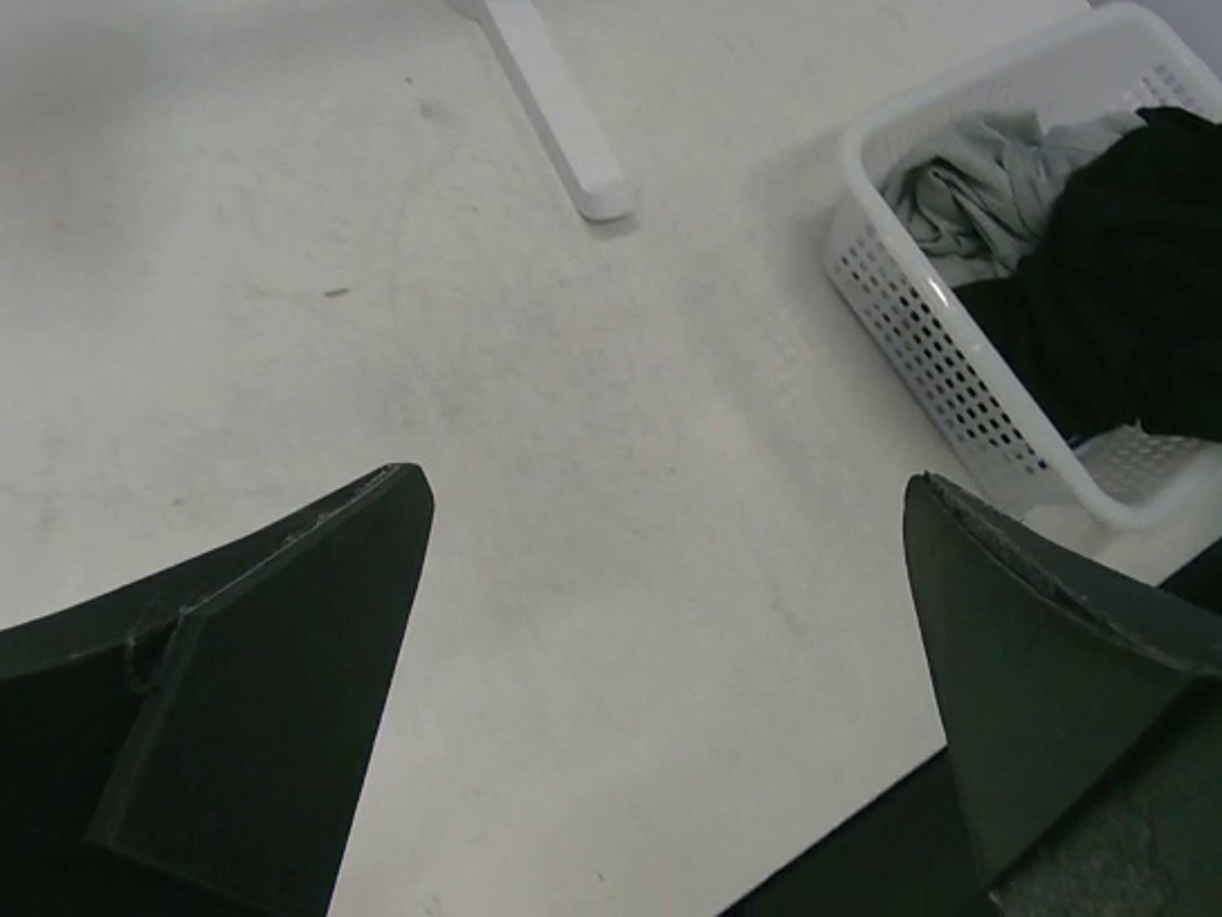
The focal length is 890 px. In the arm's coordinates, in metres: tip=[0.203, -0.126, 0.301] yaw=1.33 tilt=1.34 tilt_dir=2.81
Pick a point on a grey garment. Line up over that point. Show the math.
Grey garment: pixel (973, 192)
Spot straight below the gripper: (455, 677)
Error right in the picture ≈ 0.252 m
Error up in the picture ≈ 0.278 m
Picture right, in the arm's axes = (cos(yaw), sin(yaw)) = (cos(1.33), sin(1.33)) = (0.238, 0.971)
Picture up, in the arm's axes = (-sin(yaw), cos(yaw)) = (-0.971, 0.238)
Move = error right · picture right + error up · picture up = 0.252 · (0.238, 0.971) + 0.278 · (-0.971, 0.238) = (-0.210, 0.311) m
Goal = tip + move = (0.203, -0.126) + (-0.210, 0.311) = (-0.007, 0.185) m
Distance to move = √((-0.210)² + 0.311²) = 0.375 m
Lined up before moving (within 0.02 m)? 0.375 ≥ 0.02, so no
